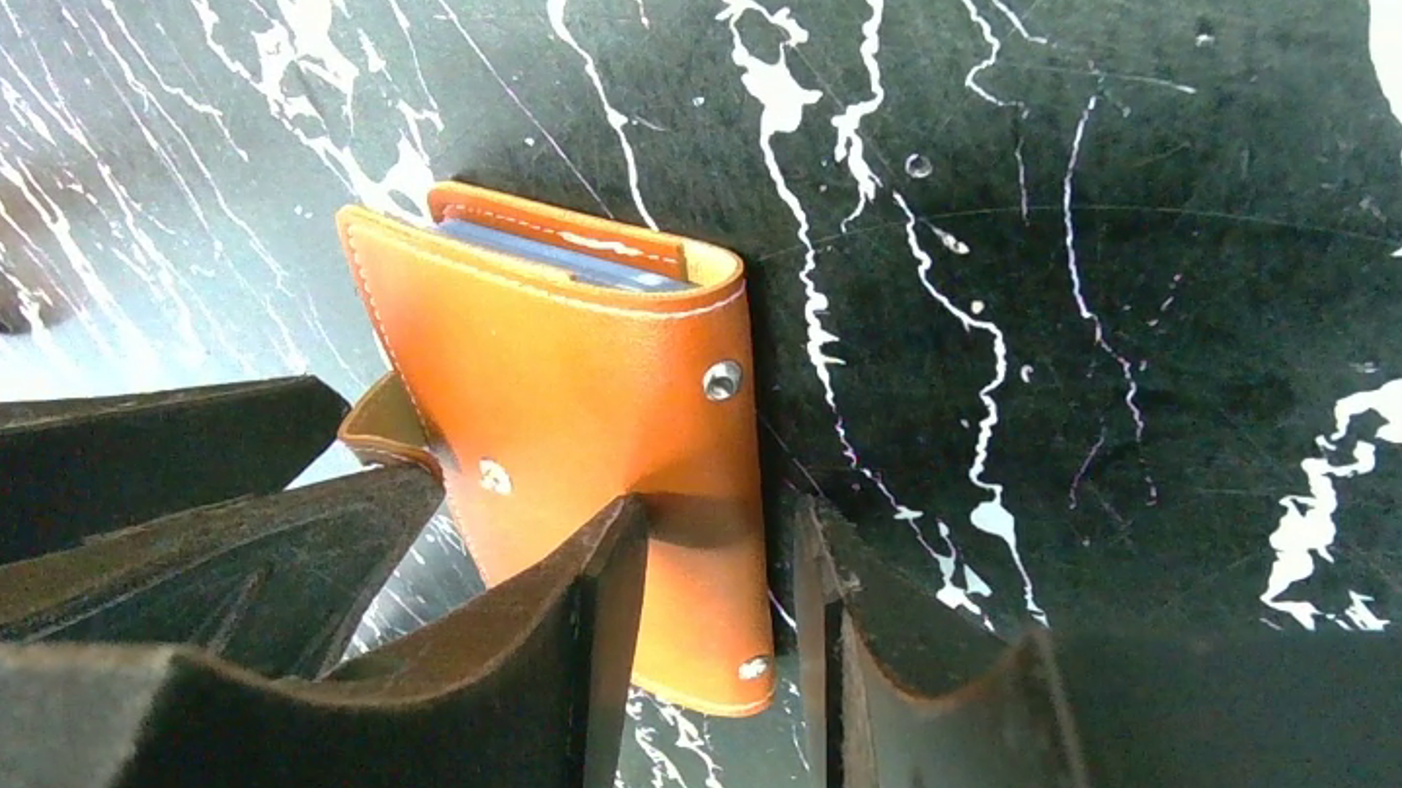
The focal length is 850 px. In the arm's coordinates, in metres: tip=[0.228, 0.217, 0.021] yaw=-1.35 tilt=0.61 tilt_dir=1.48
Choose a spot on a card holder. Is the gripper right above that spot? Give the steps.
Card holder: at (566, 394)
Going straight down, the gripper lands at: (715, 514)
Error right in the image ≈ -0.023 m
Error up in the image ≈ 0.023 m
Image right, in the arm's axes = (cos(yaw), sin(yaw)) = (cos(-1.35), sin(-1.35)) = (0.219, -0.976)
Image up, in the arm's axes = (-sin(yaw), cos(yaw)) = (0.976, 0.219)
Move = error right * image right + error up * image up = -0.023 * (0.219, -0.976) + 0.023 * (0.976, 0.219) = (0.017, 0.027) m
Goal = tip + move = (0.228, 0.217) + (0.017, 0.027) = (0.245, 0.244) m
Length of the move = sqrt(0.017^2 + 0.027^2) = 0.032 m
Lined up (within 0.02 m)? 0.032 >= 0.02, so no
